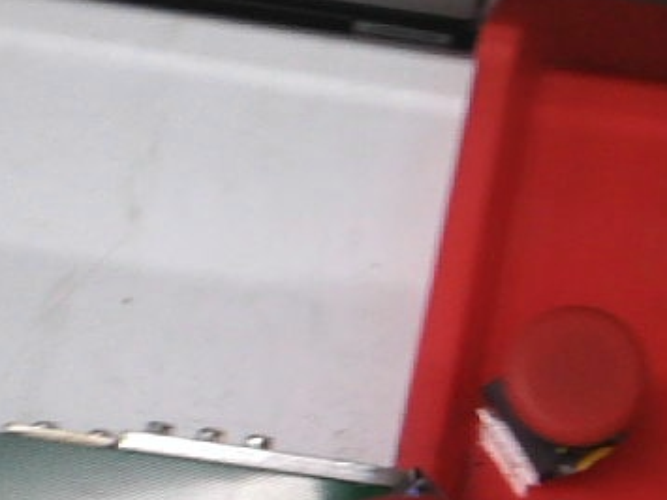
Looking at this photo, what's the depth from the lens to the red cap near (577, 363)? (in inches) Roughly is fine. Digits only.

10

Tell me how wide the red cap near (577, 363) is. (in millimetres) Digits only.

35

